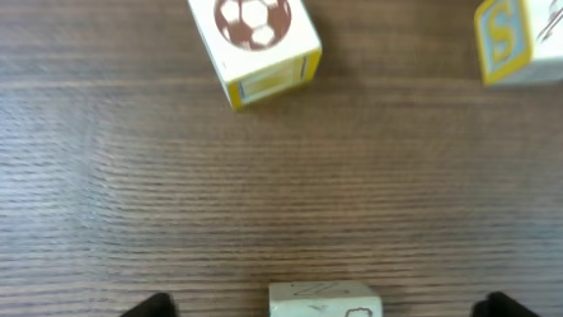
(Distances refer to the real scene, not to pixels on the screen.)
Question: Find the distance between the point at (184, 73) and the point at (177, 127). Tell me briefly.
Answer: Estimated: 1.9 centimeters.

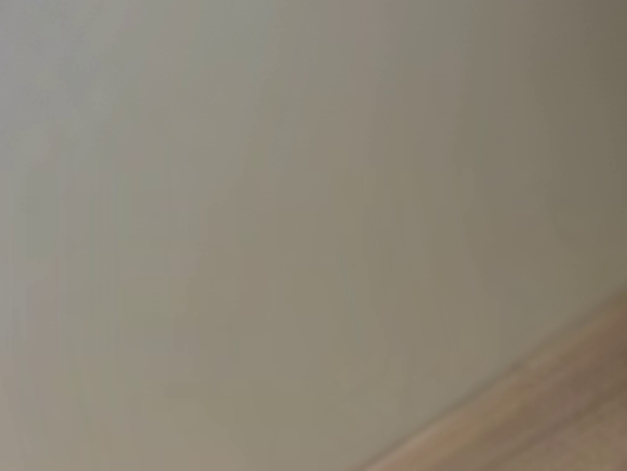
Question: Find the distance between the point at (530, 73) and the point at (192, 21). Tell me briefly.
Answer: Estimated: 20.6 centimeters.

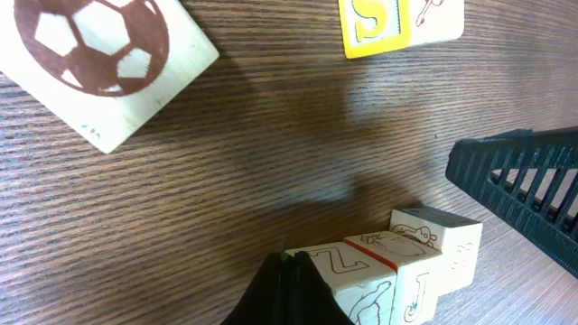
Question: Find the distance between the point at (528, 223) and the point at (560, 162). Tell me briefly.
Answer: Estimated: 2.4 centimeters.

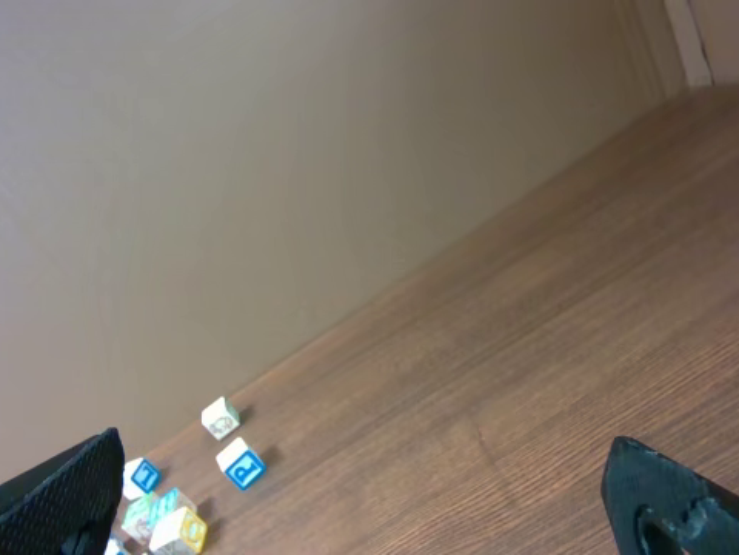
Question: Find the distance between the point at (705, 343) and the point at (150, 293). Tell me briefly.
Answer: Estimated: 54.8 centimeters.

